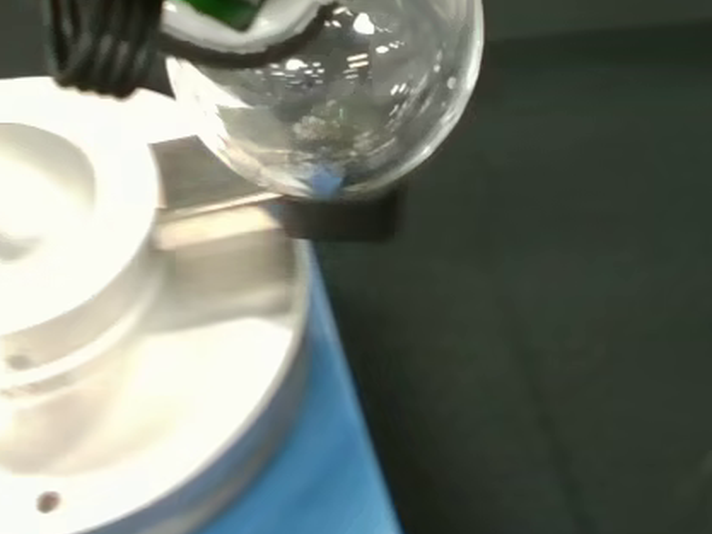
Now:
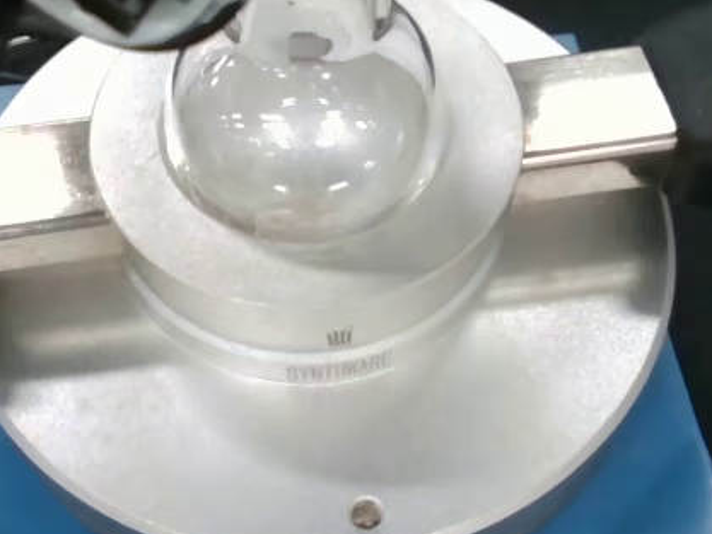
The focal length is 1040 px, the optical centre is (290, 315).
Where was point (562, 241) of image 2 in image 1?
[222, 275]
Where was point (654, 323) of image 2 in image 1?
[289, 332]
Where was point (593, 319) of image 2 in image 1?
[241, 333]
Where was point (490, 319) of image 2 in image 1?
[160, 342]
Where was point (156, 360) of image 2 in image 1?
out of view
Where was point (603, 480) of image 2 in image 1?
[283, 468]
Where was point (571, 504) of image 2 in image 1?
[256, 490]
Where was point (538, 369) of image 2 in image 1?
[198, 375]
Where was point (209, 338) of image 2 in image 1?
out of view
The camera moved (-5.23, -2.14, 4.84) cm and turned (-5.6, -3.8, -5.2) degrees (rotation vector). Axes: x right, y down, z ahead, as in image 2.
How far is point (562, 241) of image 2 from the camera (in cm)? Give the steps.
In image 1: (222, 275)
Lens distortion: small
Corrected for the turn = (222, 275) rotated by (5.6, 3.8, 5.2) degrees = (299, 170)
Disparity in x = 299 − 562 = -263 px
Pixels from centre = 299 − 290 = 9 px
Depth = (focal length × move right − pixels from centre × move ahead) / disparity = (1040 × (-5.23) − 9 × 4.84) / (-263) = (-5439.2 − 43.56) / (-263) = -5482.76 / (-263) = 20.8 cm
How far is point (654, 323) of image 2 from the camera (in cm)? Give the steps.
In image 1: (289, 332)
Lens distortion: small
Corrected for the turn = (289, 332) rotated by (5.6, 3.8, 5.2) degrees = (361, 233)
Disparity in x = 361 − 654 = -293 px
Pixels from centre = 361 − 290 = 71 px
Depth = (focal length × move right − pixels from centre × move ahead) / disparity = (1040 × (-5.23) − 71 × 4.84) / (-293) = (-5439.2 − 343.64) / (-293) = -5782.84 / (-293) = 19.7 cm
